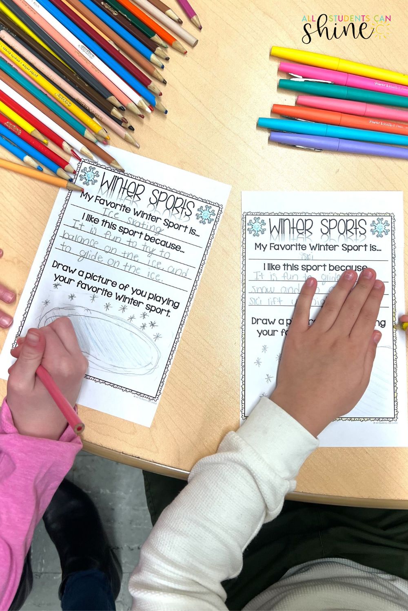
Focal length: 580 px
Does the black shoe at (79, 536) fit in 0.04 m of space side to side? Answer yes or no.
no
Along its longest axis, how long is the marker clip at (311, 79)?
close to 0.038 m
